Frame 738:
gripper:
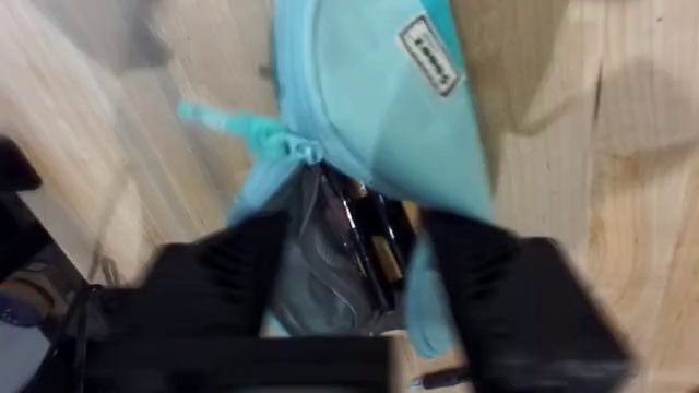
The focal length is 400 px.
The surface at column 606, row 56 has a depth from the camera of 190 millimeters.
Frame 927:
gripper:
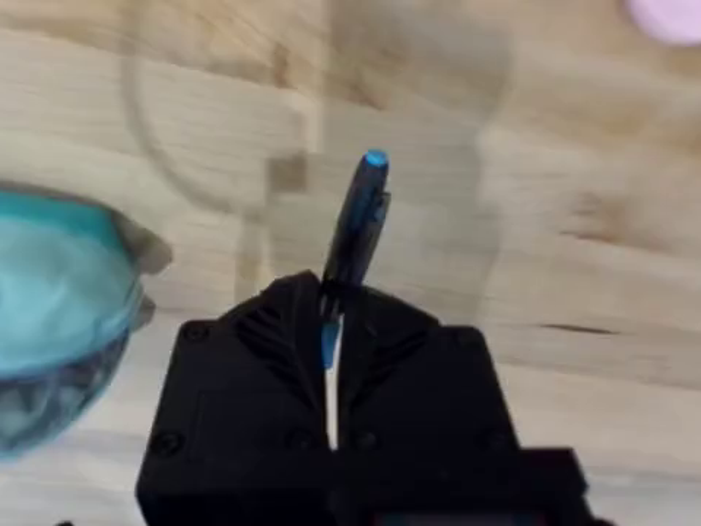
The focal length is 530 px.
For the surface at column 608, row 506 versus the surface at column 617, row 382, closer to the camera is the surface at column 617, row 382.
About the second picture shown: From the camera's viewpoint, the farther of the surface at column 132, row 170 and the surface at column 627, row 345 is the surface at column 627, row 345.
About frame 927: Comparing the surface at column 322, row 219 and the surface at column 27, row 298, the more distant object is the surface at column 322, row 219.
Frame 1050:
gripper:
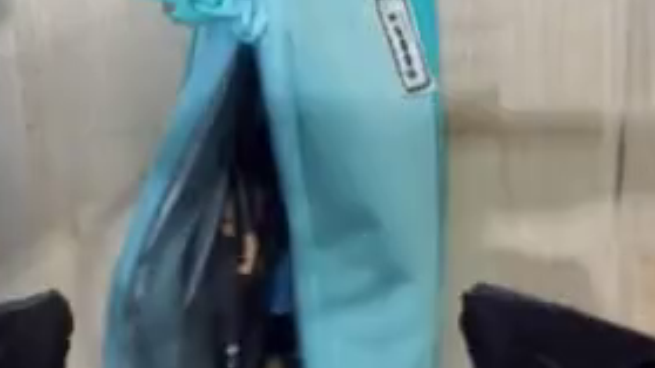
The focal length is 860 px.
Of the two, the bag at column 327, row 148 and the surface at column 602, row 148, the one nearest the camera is the bag at column 327, row 148.
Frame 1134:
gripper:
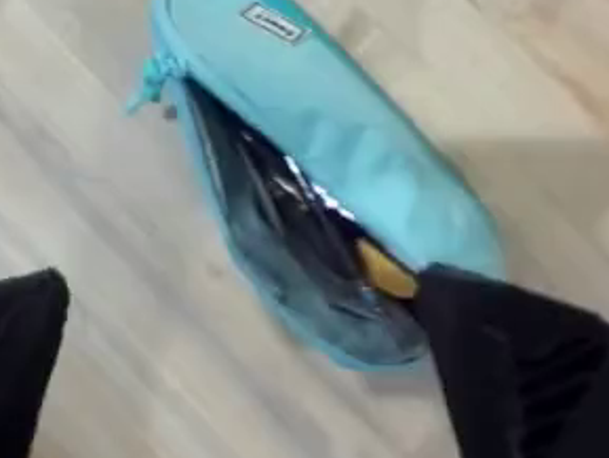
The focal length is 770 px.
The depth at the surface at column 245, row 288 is 459 millimeters.
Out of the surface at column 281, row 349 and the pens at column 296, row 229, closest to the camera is the pens at column 296, row 229.
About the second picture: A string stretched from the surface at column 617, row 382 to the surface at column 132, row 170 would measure 328 millimeters.
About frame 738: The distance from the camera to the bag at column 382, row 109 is 184 millimeters.
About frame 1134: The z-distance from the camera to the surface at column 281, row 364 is 461 millimeters.
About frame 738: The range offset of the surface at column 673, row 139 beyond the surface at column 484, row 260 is 57 millimeters.
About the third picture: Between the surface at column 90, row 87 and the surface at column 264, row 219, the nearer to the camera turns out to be the surface at column 264, row 219.
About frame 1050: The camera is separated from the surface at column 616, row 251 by 333 millimeters.
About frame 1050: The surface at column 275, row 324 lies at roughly 297 millimeters from the camera.
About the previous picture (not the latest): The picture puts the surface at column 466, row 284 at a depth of 336 millimeters.
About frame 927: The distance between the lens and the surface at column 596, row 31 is 250 millimeters.
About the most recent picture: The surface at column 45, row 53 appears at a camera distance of 459 millimeters.
